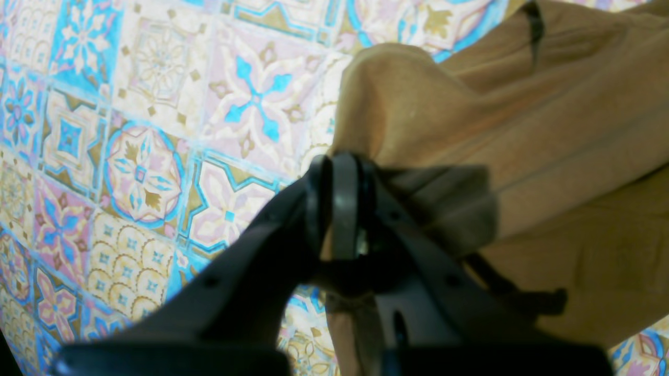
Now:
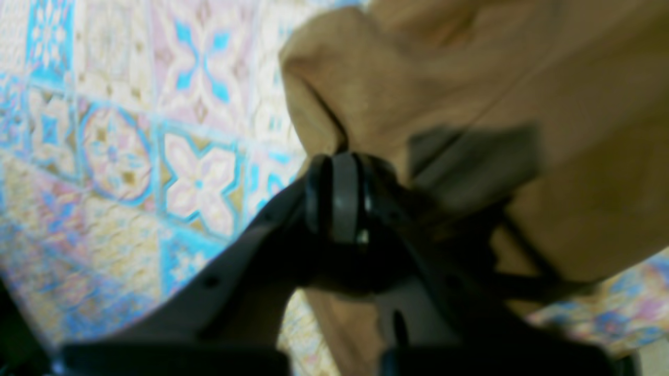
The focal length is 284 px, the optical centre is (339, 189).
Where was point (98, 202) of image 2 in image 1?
[111, 219]
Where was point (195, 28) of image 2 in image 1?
[257, 68]
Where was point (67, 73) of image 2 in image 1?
[104, 85]
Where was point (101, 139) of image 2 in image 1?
[131, 157]
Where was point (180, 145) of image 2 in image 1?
[217, 175]
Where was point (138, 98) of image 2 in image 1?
[182, 124]
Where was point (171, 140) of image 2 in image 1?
[208, 168]
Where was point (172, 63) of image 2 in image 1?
[226, 97]
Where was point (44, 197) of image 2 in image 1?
[46, 205]
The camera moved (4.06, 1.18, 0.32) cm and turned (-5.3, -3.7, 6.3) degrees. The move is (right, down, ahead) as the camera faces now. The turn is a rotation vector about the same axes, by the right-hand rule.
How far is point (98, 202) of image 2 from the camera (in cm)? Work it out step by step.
Match in image 1: (111, 219)
Lens distortion: small
Without the rotation = (111, 219) rotated by (5.3, 3.7, -6.3) degrees = (144, 214)
Parallax in x = 144 - 98 = 46 px
Pixels from centre = 144 - 339 = -195 px
Depth = (focal length * move right - pixels from centre * move ahead) / parallax = (284 * 4.06 - (-195) * 0.32) / 46 = (1153.04 - (-62.4)) / 46 = 1215.44 / 46 = 26.4 cm
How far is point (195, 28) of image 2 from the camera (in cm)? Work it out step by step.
Match in image 1: (257, 68)
Lens distortion: small
Without the rotation = (257, 68) rotated by (5.3, 3.7, -6.3) degrees = (259, 47)
Parallax in x = 259 - 195 = 64 px
Pixels from centre = 259 - 339 = -80 px
Depth = (focal length * move right - pixels from centre * move ahead) / parallax = (284 * 4.06 - (-80) * 0.32) / 64 = (1153.04 - (-25.6)) / 64 = 1178.64 / 64 = 18.4 cm
